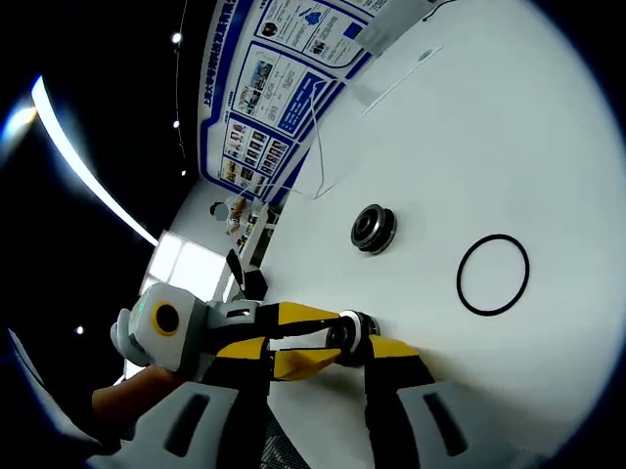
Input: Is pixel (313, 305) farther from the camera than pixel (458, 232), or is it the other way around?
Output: pixel (313, 305)
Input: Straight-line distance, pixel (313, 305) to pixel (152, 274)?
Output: 439.1 centimeters
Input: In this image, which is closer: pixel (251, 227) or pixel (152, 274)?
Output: pixel (251, 227)
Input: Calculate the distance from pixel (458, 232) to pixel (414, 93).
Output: 25.4 centimeters
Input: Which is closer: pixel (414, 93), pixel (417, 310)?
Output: pixel (417, 310)
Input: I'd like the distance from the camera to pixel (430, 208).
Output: 13.5 centimeters
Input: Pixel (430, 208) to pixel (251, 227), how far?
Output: 222.9 centimeters
